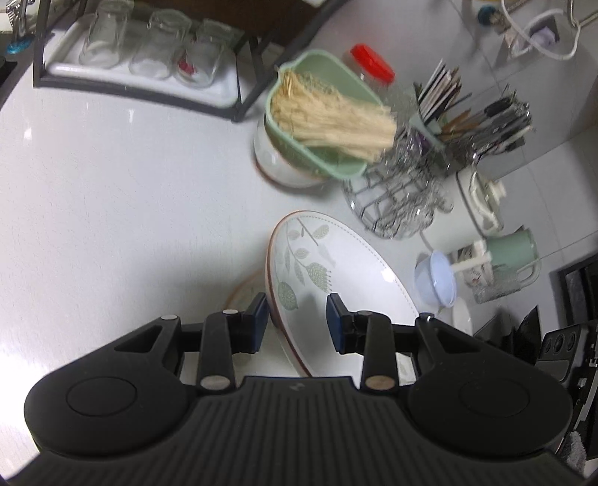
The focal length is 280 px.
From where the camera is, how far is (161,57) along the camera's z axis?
0.904ft

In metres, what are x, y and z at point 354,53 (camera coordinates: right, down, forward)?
(0.089, -0.297, 0.382)

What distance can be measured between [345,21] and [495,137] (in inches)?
18.47

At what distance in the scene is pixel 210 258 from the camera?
0.868ft

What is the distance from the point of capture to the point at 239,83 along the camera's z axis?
37.3cm

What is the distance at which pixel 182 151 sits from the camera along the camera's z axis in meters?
0.286

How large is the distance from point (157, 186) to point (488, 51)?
67.7cm

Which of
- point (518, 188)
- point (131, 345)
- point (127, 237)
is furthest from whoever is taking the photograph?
point (518, 188)

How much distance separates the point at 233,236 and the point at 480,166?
100.3 cm

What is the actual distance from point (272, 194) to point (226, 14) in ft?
0.815

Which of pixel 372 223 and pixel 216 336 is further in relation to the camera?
pixel 372 223

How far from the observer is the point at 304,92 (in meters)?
0.278

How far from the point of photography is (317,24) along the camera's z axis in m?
0.231

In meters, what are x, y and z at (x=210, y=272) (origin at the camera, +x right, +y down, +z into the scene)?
(-0.085, 0.035, 0.259)

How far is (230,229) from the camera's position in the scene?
0.957 ft

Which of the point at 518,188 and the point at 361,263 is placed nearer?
the point at 361,263

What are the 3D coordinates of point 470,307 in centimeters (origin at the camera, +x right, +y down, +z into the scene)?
(49.5, 20.6, 68.6)

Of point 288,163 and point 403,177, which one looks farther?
point 403,177

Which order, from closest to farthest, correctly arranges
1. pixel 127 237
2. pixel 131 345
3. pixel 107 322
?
pixel 131 345, pixel 107 322, pixel 127 237

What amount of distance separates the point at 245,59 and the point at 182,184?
0.280 metres

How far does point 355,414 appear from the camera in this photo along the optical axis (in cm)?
5.0

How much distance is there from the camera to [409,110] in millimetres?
470

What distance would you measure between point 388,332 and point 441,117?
23.09 inches
